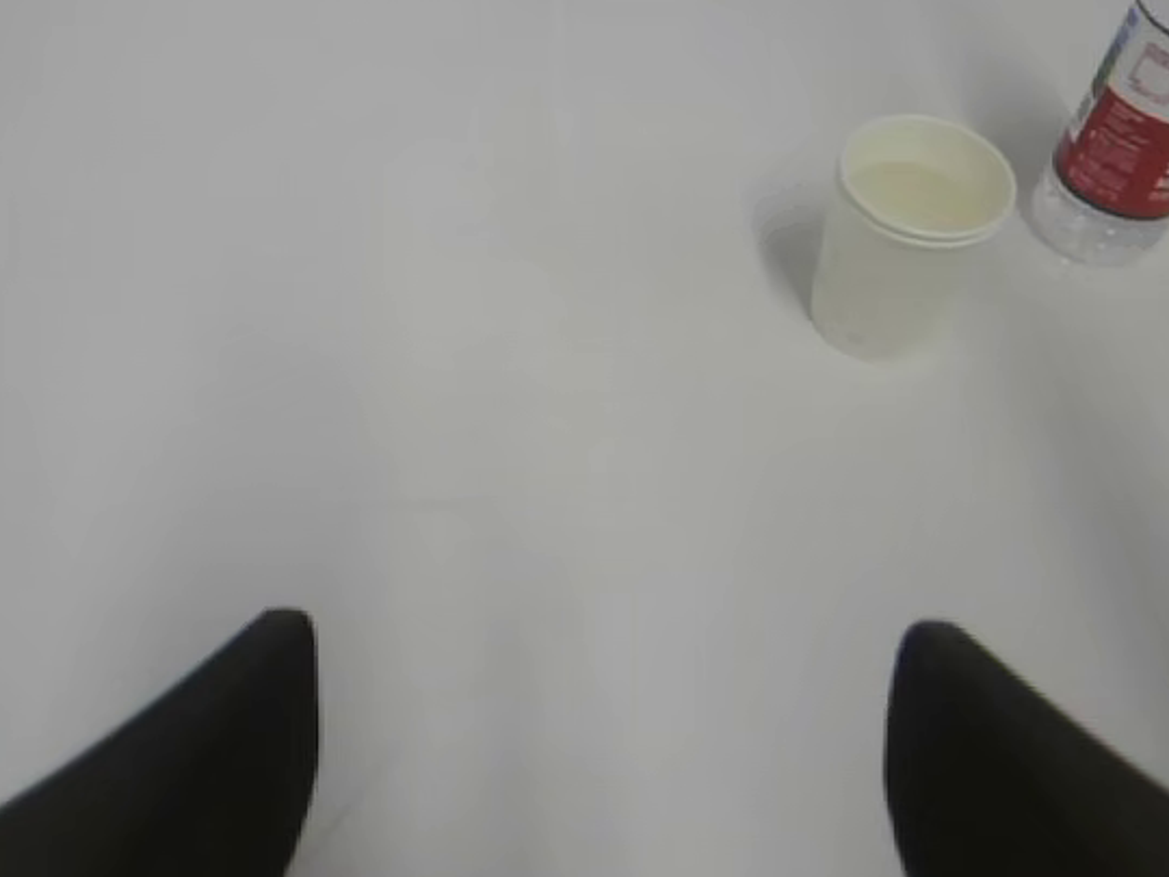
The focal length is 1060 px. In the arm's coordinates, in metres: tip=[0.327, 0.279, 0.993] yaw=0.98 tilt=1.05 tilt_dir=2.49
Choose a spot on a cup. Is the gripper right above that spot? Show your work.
Cup: at (925, 191)
Going straight down, the gripper lands: below the picture
Gap right in the picture ≈ 0.139 m
Gap up in the picture ≈ 0.269 m
Picture right, in the arm's axes = (cos(yaw), sin(yaw)) = (cos(0.98), sin(0.98)) = (0.557, 0.830)
Picture up, in the arm's axes = (-sin(yaw), cos(yaw)) = (-0.830, 0.557)
Move = gap right · picture right + gap up · picture up = 0.139 · (0.557, 0.830) + 0.269 · (-0.830, 0.557) = (-0.146, 0.265) m
Target = tip + move = (0.327, 0.279) + (-0.146, 0.265) = (0.181, 0.544) m
Length of the move = √((-0.146)² + 0.265²) = 0.303 m
Lined up (within 0.02 m)? 0.303 ≥ 0.02, so no
